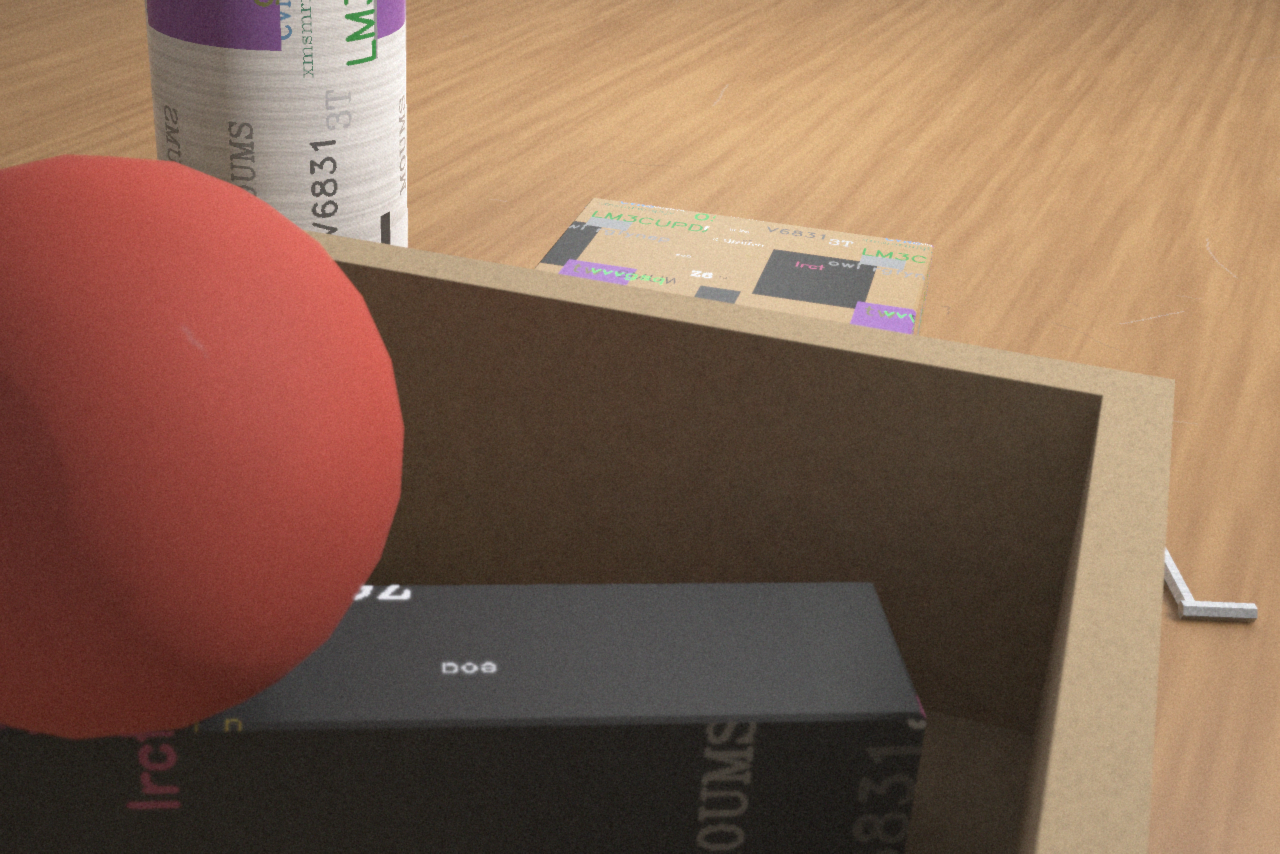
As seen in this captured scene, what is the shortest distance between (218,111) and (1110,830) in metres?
0.329

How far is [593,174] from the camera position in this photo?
1.962 feet

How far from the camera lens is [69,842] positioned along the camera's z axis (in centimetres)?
24.3

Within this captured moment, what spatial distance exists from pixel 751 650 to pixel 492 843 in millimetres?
49

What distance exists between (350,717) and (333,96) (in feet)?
0.808

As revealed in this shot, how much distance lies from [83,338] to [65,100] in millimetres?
489

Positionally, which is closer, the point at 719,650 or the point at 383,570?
the point at 719,650

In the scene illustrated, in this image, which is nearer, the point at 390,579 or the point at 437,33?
the point at 390,579

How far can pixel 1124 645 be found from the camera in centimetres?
21.9

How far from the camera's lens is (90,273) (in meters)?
0.194

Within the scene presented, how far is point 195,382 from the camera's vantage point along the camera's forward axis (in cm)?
19.4

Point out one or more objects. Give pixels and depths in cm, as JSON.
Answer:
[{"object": "hex key", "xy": [1203, 607], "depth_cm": 36.1}]

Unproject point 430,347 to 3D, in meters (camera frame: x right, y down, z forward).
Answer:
(-0.040, -0.015, 0.321)

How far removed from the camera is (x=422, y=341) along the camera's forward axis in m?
0.321

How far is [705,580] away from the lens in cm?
32.6

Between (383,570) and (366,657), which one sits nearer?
(366,657)

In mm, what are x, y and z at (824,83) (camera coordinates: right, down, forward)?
(79, -147, 719)

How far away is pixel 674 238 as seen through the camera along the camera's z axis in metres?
0.412
